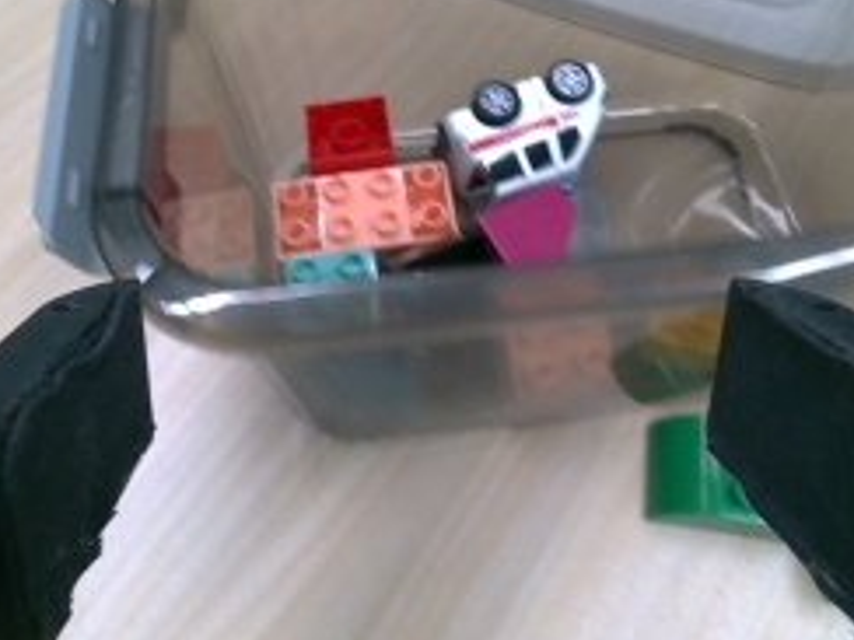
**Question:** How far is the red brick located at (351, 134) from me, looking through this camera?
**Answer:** 29.0 centimeters.

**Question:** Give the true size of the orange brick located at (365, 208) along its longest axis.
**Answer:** 6.5 centimeters.

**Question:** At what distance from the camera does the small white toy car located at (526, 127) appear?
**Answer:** 26.4 centimeters.

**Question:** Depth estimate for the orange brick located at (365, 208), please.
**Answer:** 27.3 centimeters.

